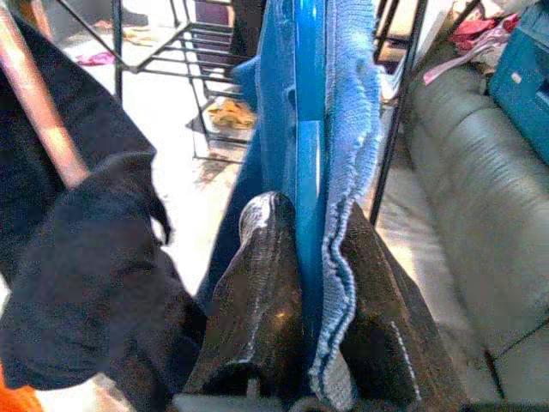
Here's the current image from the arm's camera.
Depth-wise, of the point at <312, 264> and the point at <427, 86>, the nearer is the point at <312, 264>.
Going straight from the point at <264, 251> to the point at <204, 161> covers 1243 millimeters.
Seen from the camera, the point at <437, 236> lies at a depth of 1079 millimeters.
